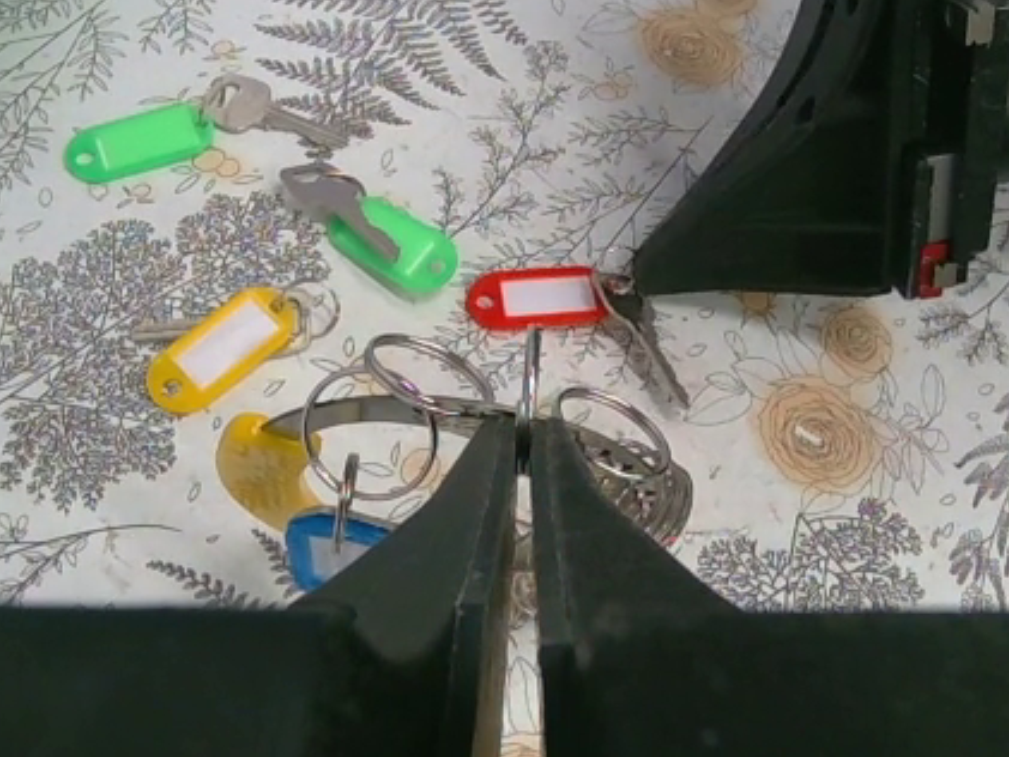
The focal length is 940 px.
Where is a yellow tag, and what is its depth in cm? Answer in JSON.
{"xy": [257, 319], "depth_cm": 28.2}
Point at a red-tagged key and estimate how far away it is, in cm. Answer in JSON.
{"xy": [550, 295], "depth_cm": 30.6}
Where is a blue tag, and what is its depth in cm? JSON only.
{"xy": [310, 533], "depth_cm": 24.6}
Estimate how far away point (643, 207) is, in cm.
33.5
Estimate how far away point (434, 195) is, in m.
0.323
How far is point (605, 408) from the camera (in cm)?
29.3
